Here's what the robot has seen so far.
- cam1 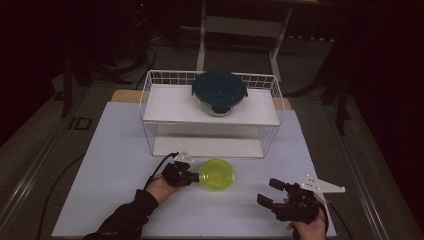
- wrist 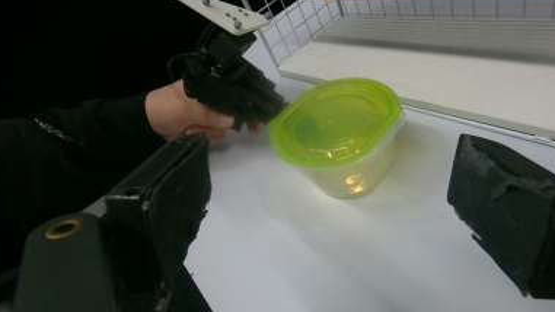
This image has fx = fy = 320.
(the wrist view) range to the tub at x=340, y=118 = 26.4 cm
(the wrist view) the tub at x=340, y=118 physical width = 10.1 cm
